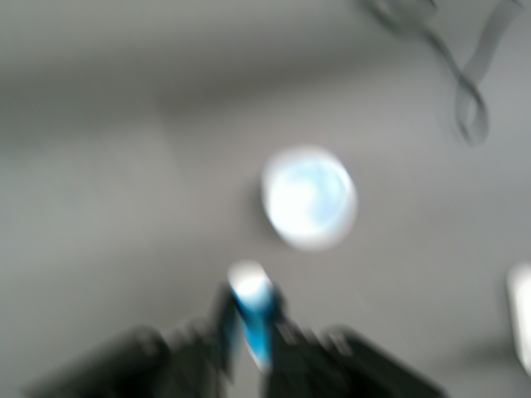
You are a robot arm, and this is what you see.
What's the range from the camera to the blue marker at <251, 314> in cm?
14.4 centimeters
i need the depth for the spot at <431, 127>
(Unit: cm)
43.3 centimeters
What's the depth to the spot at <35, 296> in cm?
41.2 centimeters
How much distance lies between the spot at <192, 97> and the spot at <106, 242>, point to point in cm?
21.6 centimeters
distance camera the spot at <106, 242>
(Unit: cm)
41.1 centimeters
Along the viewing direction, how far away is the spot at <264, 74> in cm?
40.4 centimeters
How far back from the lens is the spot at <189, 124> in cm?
40.3 centimeters
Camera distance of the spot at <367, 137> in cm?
42.6 centimeters
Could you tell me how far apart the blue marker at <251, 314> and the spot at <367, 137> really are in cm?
34.3 centimeters
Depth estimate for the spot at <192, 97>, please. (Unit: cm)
39.9 centimeters
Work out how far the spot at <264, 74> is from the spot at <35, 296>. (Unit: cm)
41.0 centimeters
